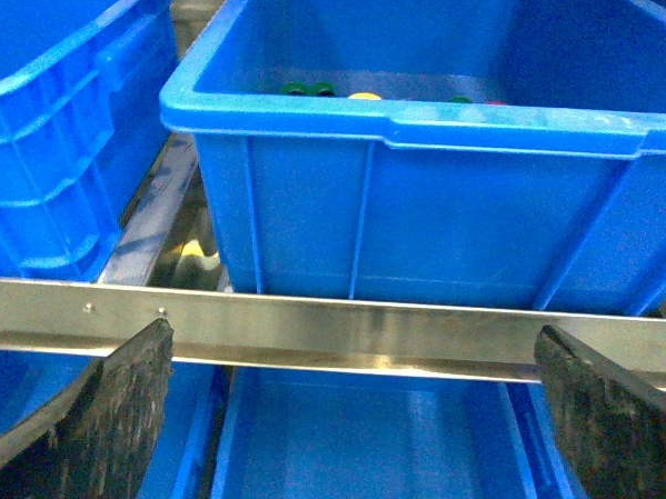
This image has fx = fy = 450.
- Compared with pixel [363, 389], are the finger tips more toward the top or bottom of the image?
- Top.
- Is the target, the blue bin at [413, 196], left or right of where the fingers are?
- Right.
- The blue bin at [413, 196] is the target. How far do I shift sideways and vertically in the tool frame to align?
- Right: 49 mm / down: 35 mm.
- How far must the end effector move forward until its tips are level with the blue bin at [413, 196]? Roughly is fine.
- 151 mm.
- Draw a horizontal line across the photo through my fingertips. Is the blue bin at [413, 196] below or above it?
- Above.
